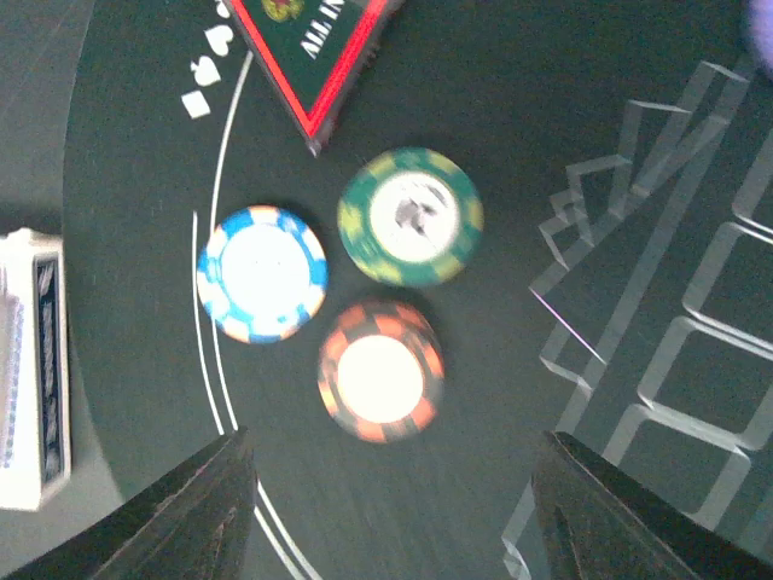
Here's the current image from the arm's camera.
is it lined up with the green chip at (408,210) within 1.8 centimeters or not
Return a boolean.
False

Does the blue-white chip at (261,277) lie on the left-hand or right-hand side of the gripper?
Left

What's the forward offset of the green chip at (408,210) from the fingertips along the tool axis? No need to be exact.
7 centimeters

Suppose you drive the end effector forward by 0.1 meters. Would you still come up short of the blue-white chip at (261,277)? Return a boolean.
False

